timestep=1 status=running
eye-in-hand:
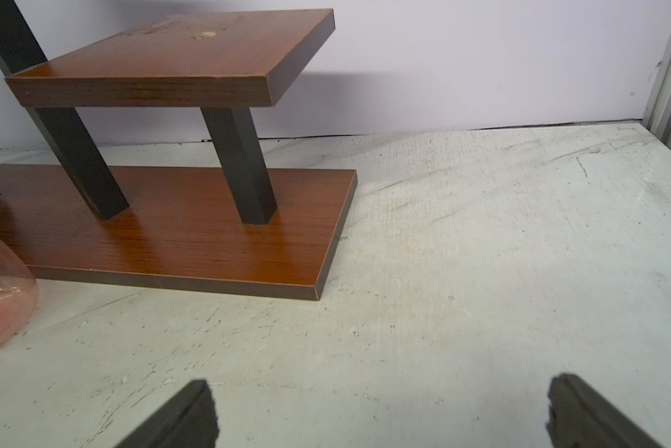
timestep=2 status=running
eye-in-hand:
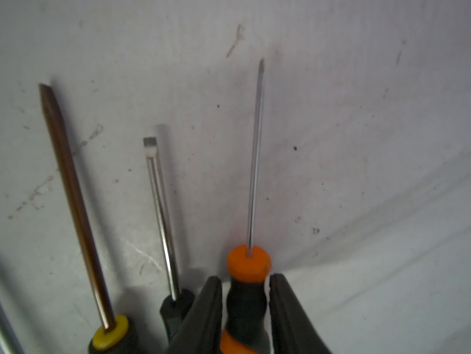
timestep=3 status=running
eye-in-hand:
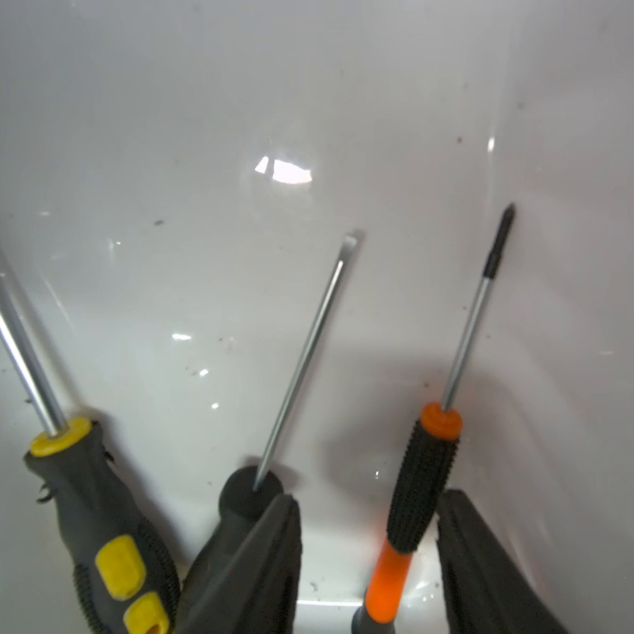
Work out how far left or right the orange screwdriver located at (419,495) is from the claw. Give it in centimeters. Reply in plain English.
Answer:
The side offset from the fingertips to the orange screwdriver located at (419,495) works out to 1.5 centimetres right.
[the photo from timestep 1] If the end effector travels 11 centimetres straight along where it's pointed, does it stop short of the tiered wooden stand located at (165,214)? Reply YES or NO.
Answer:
YES
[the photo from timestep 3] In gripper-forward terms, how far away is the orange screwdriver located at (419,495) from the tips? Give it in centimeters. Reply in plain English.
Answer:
The approach-axis offset between the TCP and the orange screwdriver located at (419,495) is 1.0 centimetres.
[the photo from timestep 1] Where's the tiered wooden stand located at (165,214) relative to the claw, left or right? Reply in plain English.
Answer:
In the photo, the tiered wooden stand located at (165,214) is found to the left of the gripper.
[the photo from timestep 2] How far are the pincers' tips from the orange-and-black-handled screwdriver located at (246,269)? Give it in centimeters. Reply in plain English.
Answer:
The distance separating the orange-and-black-handled screwdriver located at (246,269) from the fingertips is 1.4 centimetres.
